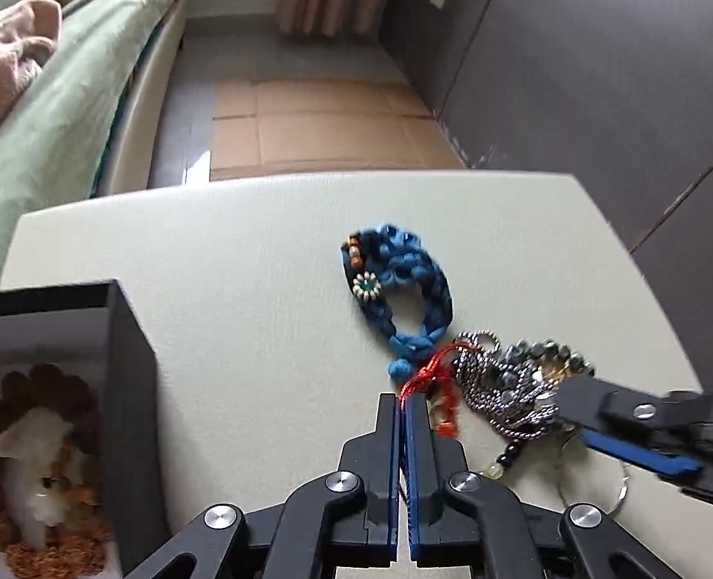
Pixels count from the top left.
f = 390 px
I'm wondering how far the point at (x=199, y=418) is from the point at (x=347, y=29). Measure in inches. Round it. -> approximately 65 inches
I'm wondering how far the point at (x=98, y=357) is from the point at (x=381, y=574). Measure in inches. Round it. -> approximately 6 inches
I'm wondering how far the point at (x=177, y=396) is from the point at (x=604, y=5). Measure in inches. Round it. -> approximately 34 inches
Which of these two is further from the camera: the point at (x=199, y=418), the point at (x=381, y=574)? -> the point at (x=199, y=418)
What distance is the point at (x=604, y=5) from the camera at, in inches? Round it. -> approximately 19 inches
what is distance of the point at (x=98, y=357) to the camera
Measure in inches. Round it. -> approximately 5 inches
